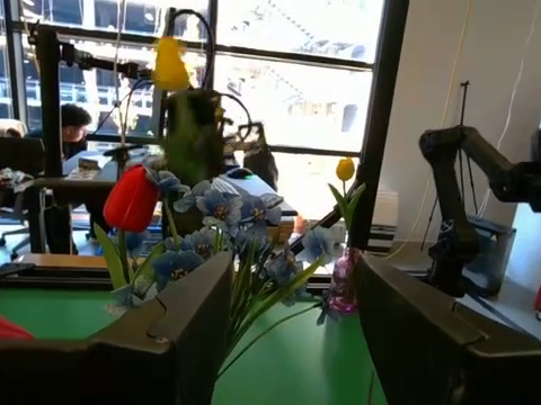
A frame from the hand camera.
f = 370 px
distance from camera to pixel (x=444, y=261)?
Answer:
0.868 m
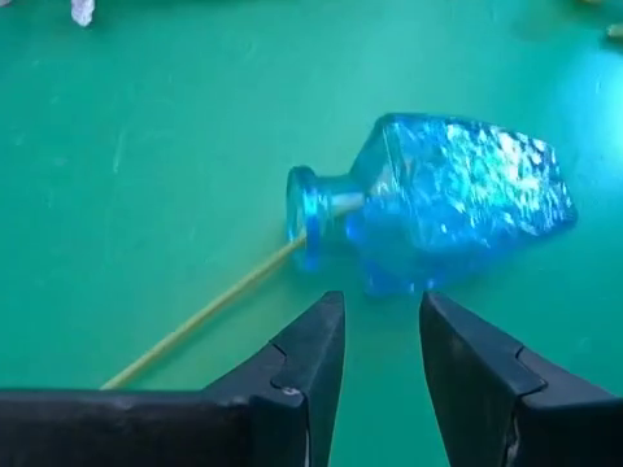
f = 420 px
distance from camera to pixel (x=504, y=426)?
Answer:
0.058 m
